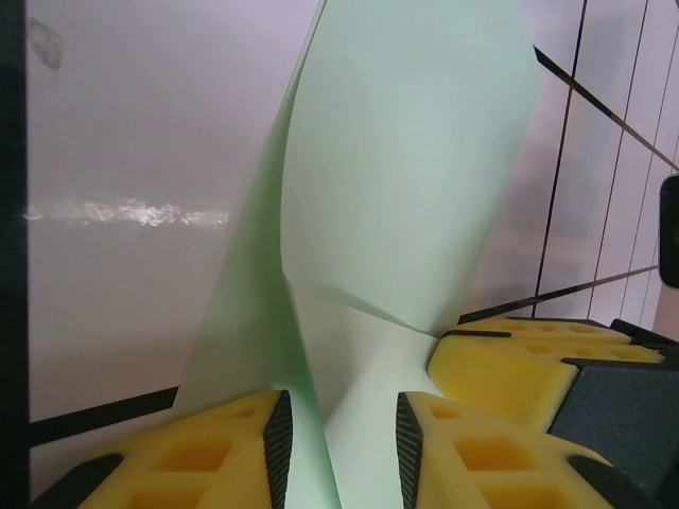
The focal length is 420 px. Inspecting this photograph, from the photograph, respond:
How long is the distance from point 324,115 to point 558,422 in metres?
0.097

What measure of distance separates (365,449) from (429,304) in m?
0.048

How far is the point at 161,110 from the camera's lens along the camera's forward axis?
0.068 m

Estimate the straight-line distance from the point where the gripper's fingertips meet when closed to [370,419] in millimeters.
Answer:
30

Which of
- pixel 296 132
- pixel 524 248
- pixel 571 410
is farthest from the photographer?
pixel 524 248

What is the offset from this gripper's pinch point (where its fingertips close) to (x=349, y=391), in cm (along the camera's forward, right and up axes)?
(1.9, 0.2, -0.2)

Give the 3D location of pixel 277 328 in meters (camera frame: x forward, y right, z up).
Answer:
(0.092, -0.013, -0.016)

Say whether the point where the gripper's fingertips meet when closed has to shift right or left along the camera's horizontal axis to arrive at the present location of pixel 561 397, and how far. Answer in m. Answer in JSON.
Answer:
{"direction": "right", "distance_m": 0.056}

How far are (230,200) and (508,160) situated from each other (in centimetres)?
11.7

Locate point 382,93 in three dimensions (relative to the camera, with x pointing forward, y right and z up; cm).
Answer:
(10.3, 1.1, 4.0)

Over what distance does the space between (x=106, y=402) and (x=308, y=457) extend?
0.055 metres

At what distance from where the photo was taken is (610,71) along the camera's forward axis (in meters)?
0.222

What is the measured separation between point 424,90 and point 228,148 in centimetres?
6.3

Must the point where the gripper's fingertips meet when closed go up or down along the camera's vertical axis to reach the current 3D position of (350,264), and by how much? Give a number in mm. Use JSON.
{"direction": "up", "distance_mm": 32}

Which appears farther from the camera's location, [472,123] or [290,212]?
[472,123]

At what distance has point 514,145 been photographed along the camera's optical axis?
6.19 inches

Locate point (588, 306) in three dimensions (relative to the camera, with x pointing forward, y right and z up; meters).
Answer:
(0.272, 0.164, -0.033)

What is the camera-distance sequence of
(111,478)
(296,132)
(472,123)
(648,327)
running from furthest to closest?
(648,327) > (472,123) > (296,132) > (111,478)

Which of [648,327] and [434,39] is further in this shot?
[648,327]

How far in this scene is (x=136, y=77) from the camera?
0.064 metres

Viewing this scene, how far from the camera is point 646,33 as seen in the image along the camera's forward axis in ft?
0.845

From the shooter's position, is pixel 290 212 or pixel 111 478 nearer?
pixel 111 478

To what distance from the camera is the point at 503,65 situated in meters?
0.141

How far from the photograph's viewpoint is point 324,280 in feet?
0.328

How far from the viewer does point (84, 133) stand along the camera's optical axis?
6.1cm

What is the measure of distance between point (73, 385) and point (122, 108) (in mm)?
44

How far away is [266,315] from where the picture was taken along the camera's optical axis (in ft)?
0.294
